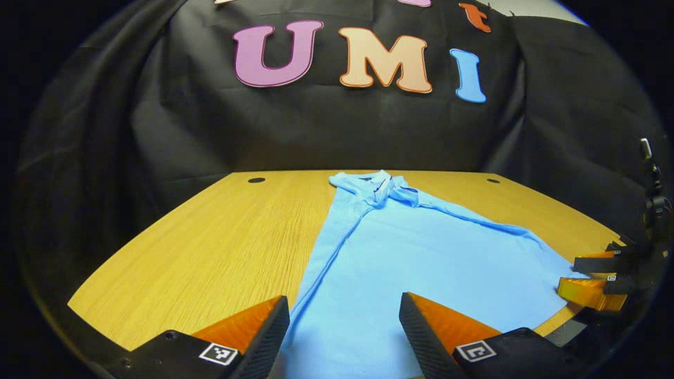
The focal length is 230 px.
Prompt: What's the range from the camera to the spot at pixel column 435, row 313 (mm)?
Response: Approximately 102 millimetres

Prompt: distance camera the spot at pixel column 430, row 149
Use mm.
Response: Approximately 781 millimetres

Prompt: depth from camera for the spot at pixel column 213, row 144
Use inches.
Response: Approximately 27.8 inches

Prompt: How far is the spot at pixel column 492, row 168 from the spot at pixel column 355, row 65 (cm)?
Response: Approximately 73.9 centimetres

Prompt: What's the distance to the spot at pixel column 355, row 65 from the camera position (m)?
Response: Approximately 0.666 metres

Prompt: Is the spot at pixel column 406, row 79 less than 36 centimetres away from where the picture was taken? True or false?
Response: False

